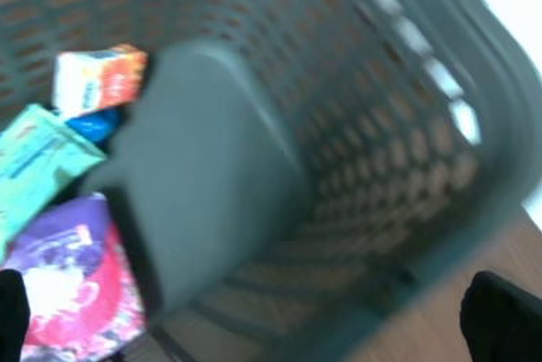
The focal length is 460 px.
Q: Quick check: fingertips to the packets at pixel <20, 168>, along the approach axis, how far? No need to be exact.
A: 24 cm.
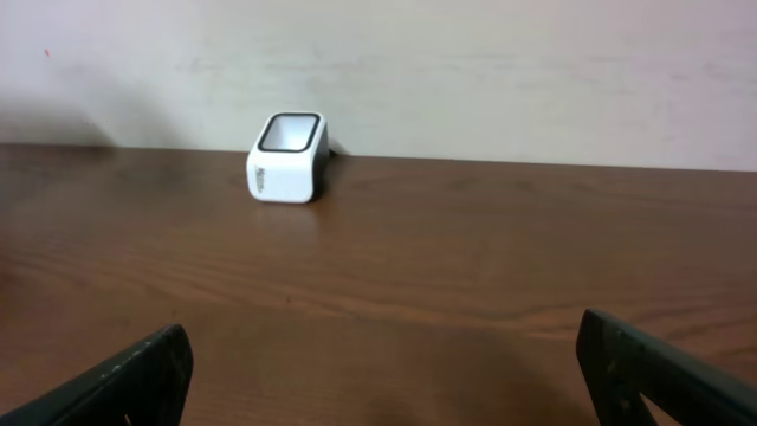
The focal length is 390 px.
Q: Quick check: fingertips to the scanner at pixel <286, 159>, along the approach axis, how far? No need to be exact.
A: 39 cm.
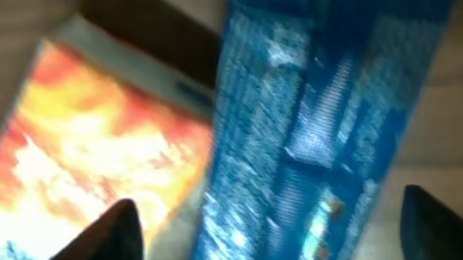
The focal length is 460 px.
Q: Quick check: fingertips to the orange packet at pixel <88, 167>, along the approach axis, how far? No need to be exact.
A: 3 cm.
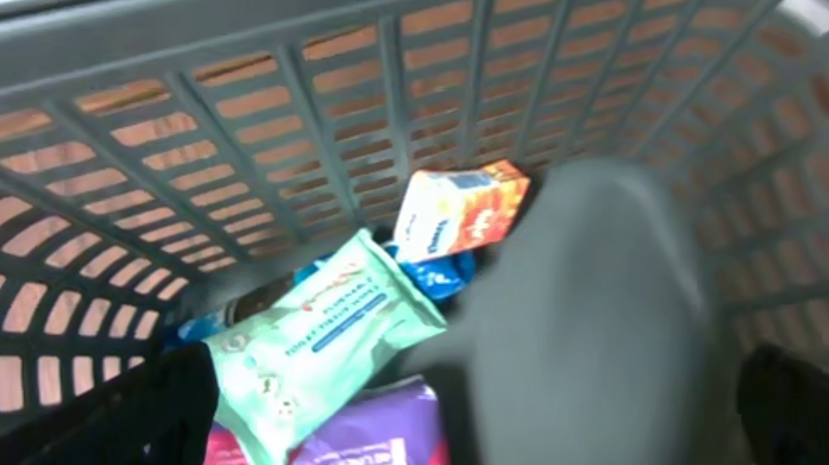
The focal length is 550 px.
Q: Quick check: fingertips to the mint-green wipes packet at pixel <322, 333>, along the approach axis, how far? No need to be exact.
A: 16 cm.
